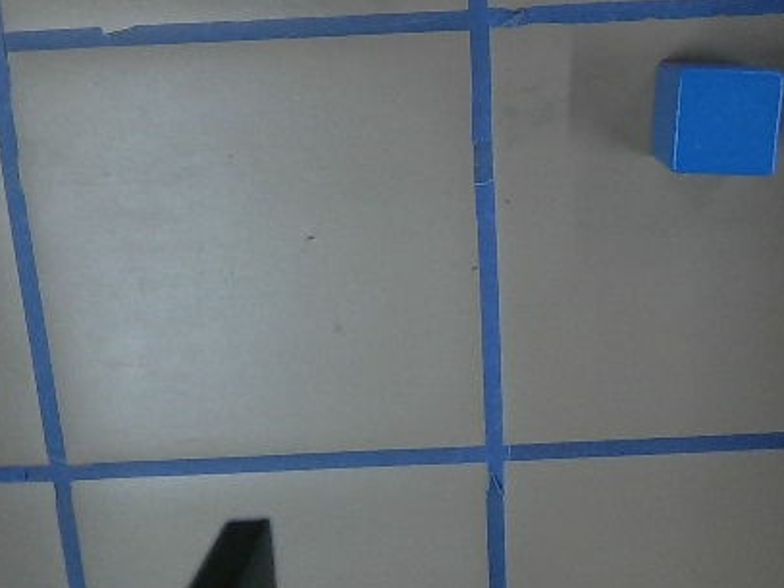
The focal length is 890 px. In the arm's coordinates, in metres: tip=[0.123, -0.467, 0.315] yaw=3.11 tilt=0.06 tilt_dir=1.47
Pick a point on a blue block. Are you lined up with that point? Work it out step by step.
Blue block: pixel (715, 112)
Going straight down, the gripper lands at: (500, 227)
Error right in the picture ≈ 0.099 m
Error up in the picture ≈ 0.062 m
Picture right, in the arm's axes = (cos(yaw), sin(yaw)) = (cos(3.11), sin(3.11)) = (-1.000, 0.032)
Picture up, in the arm's axes = (-sin(yaw), cos(yaw)) = (-0.032, -1.000)
Move = error right · picture right + error up · picture up = 0.099 · (-1.000, 0.032) + 0.062 · (-0.032, -1.000) = (-0.101, -0.059) m
Target = tip + move = (0.123, -0.467) + (-0.101, -0.059) = (0.022, -0.526) m
Distance to move = √((-0.101)² + (-0.059)²) = 0.117 m
Lined up (within 0.02 m)? 0.117 ≥ 0.02, so no
